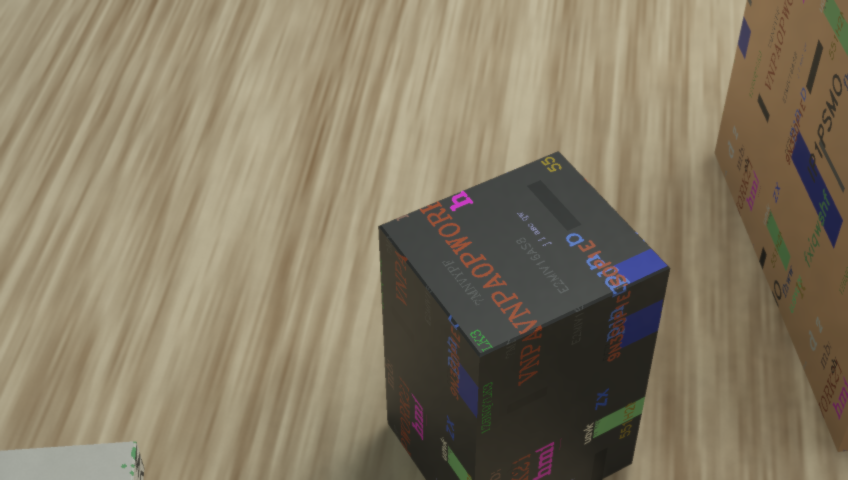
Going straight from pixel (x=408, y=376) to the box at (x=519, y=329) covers 80 millimetres.
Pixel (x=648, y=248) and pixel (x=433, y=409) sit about 99 millimetres from each other.
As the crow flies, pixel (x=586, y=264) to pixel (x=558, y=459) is 88 millimetres.
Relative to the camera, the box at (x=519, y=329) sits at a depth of 418 millimetres.
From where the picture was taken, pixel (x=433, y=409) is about 474 millimetres away.
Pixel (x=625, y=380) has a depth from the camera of 473 millimetres.
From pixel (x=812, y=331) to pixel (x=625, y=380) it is 111 millimetres.
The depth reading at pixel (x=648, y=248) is 442 millimetres.
